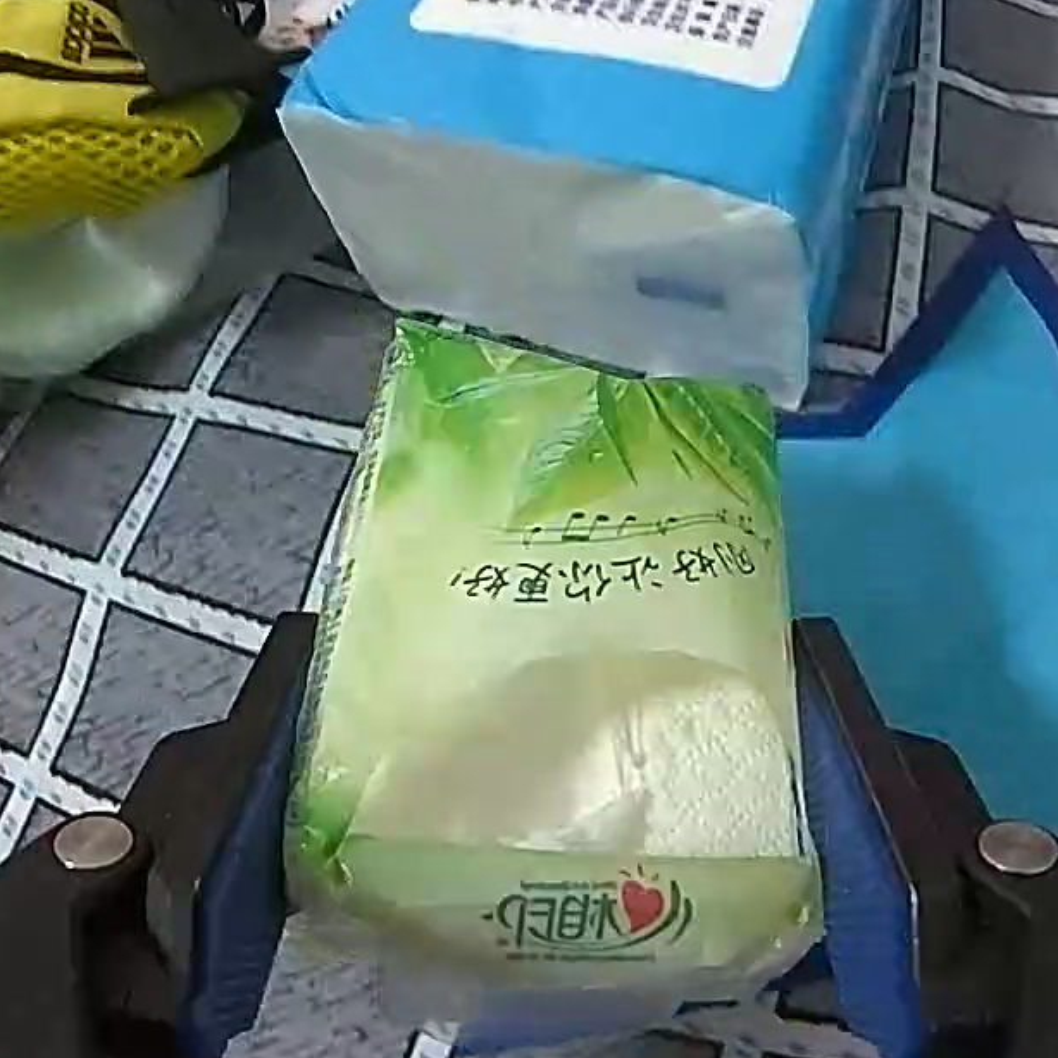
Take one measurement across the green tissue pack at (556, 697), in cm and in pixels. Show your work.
True size ≈ 4.9 cm
Opposite edges: (317, 650), (797, 746)
Apparent size = √((797 − 317)² + (746 − 650)²) = 490 px
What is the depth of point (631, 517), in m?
0.113
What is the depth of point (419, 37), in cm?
16.9
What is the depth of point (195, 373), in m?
0.205
